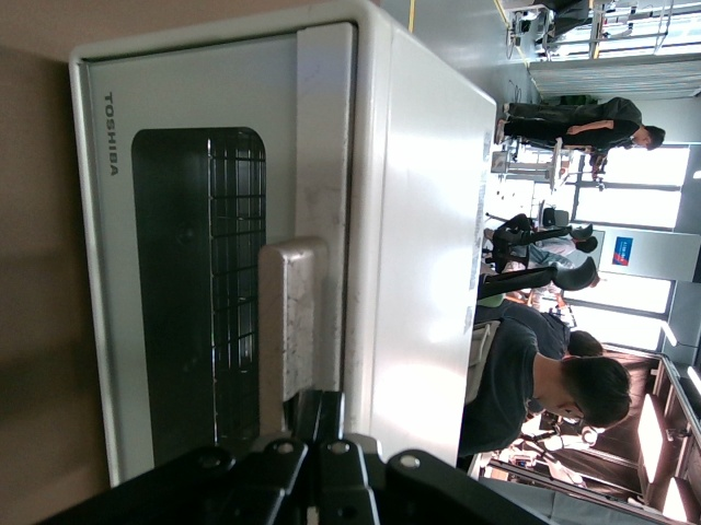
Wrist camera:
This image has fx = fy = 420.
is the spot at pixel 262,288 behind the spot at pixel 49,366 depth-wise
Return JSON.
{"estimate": false}
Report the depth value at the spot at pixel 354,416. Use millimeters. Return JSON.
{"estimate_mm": 170}
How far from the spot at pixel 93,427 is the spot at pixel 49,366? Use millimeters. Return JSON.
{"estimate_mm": 59}
